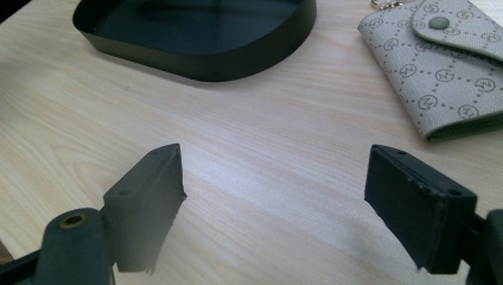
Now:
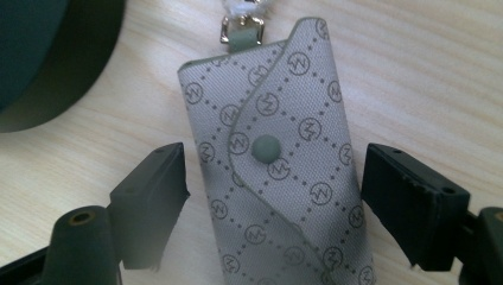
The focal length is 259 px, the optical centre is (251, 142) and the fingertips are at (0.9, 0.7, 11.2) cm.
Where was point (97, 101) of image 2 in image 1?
[299, 58]
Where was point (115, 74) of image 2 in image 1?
[308, 45]
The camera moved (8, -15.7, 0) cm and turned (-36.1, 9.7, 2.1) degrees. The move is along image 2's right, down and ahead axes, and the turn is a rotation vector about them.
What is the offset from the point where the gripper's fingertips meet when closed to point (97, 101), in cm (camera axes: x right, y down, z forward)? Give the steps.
Match in image 1: (299, 58)
Lens distortion: small
With the camera's turn undone = (299, 58) rotated by (36.1, -9.7, -2.1) degrees = (259, -212)
Parallax in y = -212 − 101 = -313 px
Pixels from centre = -212 − 142 = -354 px
Depth = (focal length × move down − pixels from centre × move ahead) / parallax = (259 × (-15.7) − (-354) × 0) / (-313) = (-4066.3 − 0) / (-313) = -4066.3 / (-313) = 13.0 cm
Right of the camera = (x − centre x) × depth / focal length = (97 − 251) × 13.0 / 259 = -7.7 cm
Down from the camera = (y − centre y) × depth / focal length = (101 − 142) × 13.0 / 259 = -2.1 cm
From the fingertips = (right, down, depth) − fingertips = (-7.7, -2.1, 13.0) − (0.9, 0.7, 11.2) = (-8.6, -2.8, 1.8) cm
Is that point where the fingertips would close? no
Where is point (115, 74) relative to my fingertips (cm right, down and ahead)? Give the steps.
Match in image 1: (308, 45)
Lens distortion: small
With the camera's turn undone = (308, 45) rotated by (36.1, -9.7, -2.1) degrees = (274, -244)
Parallax in y = -244 − 74 = -318 px
Pixels from centre = -244 − 142 = -386 px
Depth = (focal length × move down − pixels from centre × move ahead) / parallax = (259 × (-15.7) − (-386) × 0) / (-318) = (-4066.3 − 0) / (-318) = -4066.3 / (-318) = 12.8 cm
Right of the camera = (x − centre x) × depth / focal length = (115 − 251) × 12.8 / 259 = -6.7 cm
Down from the camera = (y − centre y) × depth / focal length = (74 − 142) × 12.8 / 259 = -3.4 cm
From the fingertips = (right, down, depth) − fingertips = (-6.7, -3.4, 12.8) − (0.9, 0.7, 11.2) = (-7.6, -4.1, 1.6) cm
Is that point where the fingertips would close? no
